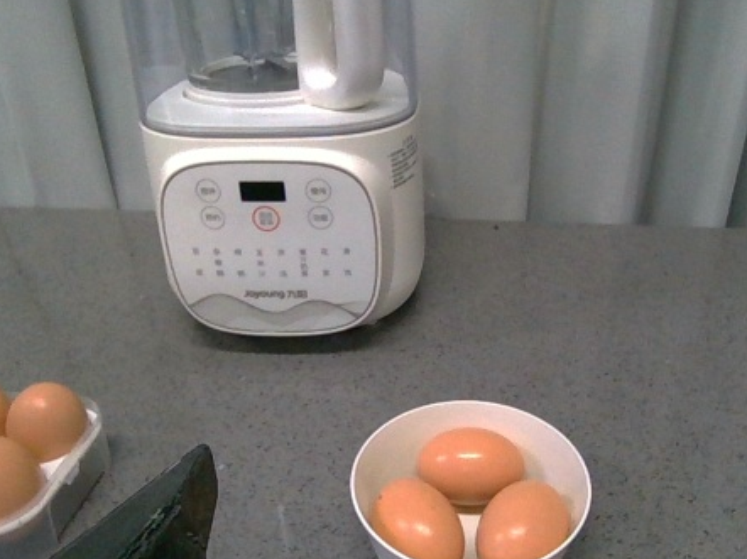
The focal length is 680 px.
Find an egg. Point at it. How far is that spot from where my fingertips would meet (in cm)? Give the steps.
Where the fingertips would meet: pixel (476, 464), depth ≈ 10.0 cm
Egg: pixel (413, 515), depth ≈ 32.0 cm
Forward = object depth - fingertip depth = 32.0 - 10.0 = 22.0 cm
Right of the fingertips ≈ -1.3 cm
Down from the fingertips ≈ 7.4 cm
Straight-line distance = √(forward² + right² + down²) = √(22.0² + (-1.3)² + 7.4²) = 23.2 cm
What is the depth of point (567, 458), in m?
0.353
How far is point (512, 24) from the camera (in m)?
0.639
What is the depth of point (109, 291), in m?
0.607
